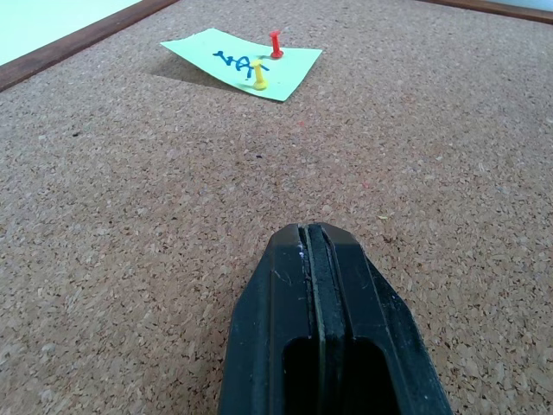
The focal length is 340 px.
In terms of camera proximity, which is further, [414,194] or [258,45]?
[258,45]

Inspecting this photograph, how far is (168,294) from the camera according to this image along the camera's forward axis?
98 millimetres

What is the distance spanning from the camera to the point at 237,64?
0.186 m

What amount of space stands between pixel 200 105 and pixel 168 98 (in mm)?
16

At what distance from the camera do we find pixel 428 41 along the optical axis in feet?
0.709

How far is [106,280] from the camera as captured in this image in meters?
0.100

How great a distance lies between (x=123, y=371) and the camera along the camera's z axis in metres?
0.084

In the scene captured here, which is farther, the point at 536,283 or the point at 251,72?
the point at 251,72

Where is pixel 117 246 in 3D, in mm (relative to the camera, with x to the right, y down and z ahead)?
(-51, 12, 108)

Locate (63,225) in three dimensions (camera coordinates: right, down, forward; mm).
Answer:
(-71, 5, 113)

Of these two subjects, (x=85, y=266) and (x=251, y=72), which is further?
(x=251, y=72)

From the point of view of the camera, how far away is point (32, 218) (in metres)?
0.114

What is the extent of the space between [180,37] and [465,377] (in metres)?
0.223

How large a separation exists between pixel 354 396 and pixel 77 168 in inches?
4.93

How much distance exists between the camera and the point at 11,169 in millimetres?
129

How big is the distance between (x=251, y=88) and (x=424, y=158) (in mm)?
89

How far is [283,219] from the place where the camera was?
11.7 centimetres
